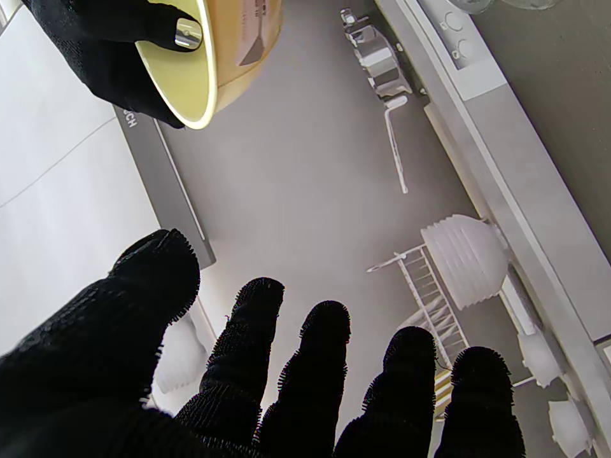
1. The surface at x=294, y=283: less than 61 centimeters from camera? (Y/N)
Y
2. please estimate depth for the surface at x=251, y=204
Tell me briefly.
That's 46.0 centimeters.
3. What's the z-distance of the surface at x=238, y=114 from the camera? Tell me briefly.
Estimated at 48.2 centimeters.
